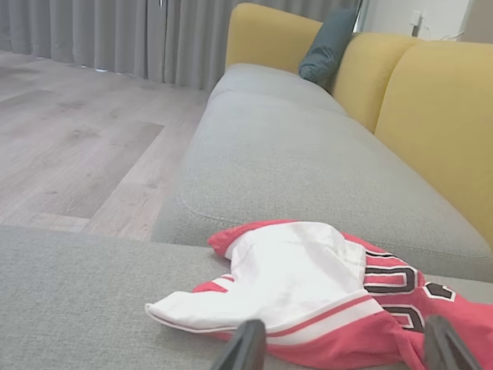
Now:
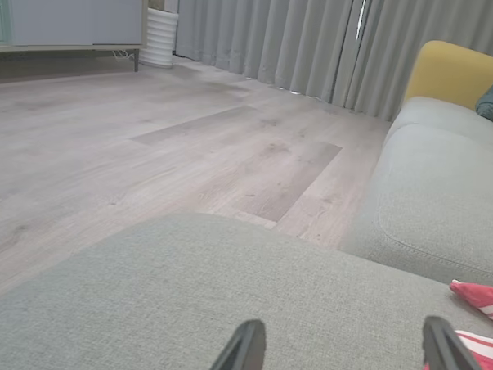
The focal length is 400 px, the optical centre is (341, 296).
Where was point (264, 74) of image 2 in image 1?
[59, 52]
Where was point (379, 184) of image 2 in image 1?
[186, 157]
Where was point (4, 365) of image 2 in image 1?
out of view
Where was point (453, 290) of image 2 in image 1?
hidden
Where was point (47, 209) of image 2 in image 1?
out of view
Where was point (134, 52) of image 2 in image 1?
out of view
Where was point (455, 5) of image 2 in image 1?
out of view
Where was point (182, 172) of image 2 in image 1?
out of view
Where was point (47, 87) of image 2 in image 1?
out of view
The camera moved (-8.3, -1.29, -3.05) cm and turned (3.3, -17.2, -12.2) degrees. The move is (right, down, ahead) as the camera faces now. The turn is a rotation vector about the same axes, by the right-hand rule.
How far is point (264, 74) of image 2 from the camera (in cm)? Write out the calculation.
Match in image 1: (59, 52)
Lens distortion: too large to triangulate
Estimated depth: about 350.2 cm
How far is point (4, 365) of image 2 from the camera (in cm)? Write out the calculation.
Match in image 1: out of view, so can't triangulate
Estimated depth: about 22.8 cm
